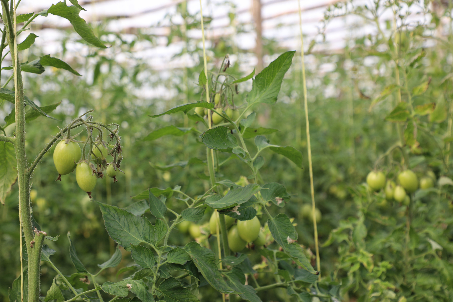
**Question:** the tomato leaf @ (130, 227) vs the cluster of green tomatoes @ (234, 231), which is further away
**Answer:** The cluster of green tomatoes.

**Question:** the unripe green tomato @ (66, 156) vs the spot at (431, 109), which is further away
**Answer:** The spot at (431, 109).

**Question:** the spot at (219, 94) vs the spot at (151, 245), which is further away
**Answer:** The spot at (219, 94).

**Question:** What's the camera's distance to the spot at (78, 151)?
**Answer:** About 26.9 inches.

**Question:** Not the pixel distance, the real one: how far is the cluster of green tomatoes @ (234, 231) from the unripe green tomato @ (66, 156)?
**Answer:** About 14.5 inches.

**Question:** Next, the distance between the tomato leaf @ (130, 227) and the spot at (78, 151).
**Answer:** About 5.9 inches.

